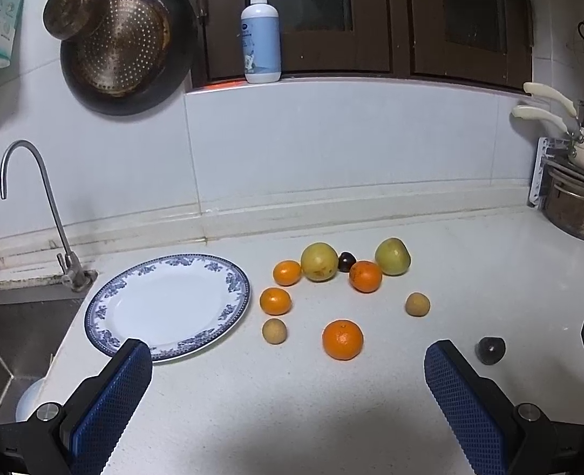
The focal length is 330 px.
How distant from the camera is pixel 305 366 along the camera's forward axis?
30.4cm

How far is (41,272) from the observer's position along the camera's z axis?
19.27 inches

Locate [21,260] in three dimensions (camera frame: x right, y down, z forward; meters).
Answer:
(-0.550, 0.042, 0.508)

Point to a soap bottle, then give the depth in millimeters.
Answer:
[261,37], 442 millimeters

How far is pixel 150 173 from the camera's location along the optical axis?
50.6 centimetres

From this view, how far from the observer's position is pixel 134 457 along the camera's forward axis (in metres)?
0.208

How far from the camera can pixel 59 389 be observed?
0.262m

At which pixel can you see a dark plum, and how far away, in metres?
(346, 260), 0.439 metres

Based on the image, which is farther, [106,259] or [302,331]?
[106,259]

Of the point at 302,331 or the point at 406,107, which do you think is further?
the point at 406,107

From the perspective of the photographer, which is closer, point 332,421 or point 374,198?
point 332,421

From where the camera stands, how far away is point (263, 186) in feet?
1.798

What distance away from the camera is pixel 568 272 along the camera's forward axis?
397mm

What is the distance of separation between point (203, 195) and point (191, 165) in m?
0.057

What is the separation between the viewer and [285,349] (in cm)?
32.7

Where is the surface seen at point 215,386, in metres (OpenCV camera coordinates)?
(-0.072, 0.140, 0.283)

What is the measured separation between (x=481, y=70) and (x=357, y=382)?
2.182ft

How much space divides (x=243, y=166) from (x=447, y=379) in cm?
48.4

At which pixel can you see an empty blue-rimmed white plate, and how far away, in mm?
(168, 307), 391 mm

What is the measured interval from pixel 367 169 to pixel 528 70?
514mm
